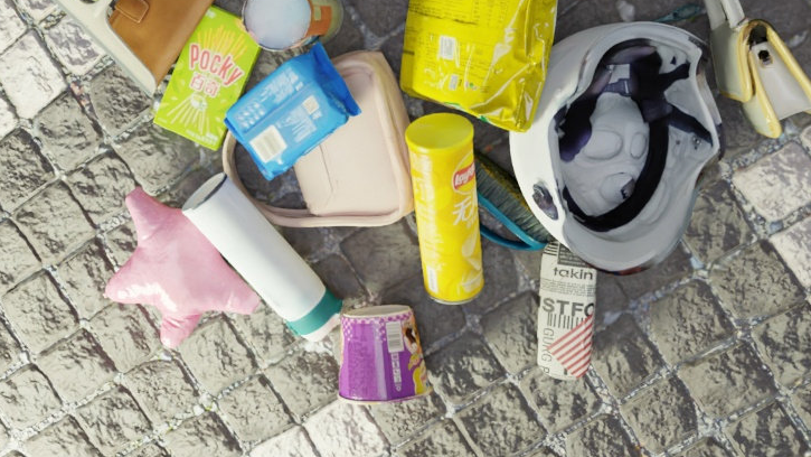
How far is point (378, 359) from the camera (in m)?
1.137
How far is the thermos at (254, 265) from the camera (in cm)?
119.3
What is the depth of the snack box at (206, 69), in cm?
121.3
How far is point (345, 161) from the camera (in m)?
1.139
